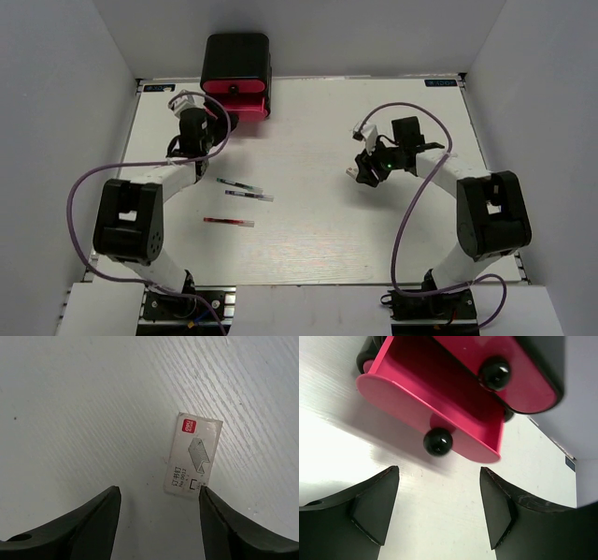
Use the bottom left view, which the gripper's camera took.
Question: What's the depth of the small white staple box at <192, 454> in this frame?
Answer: roughly 17.1 cm

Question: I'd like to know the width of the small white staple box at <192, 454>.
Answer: roughly 2.9 cm

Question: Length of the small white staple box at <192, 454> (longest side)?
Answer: roughly 5.3 cm

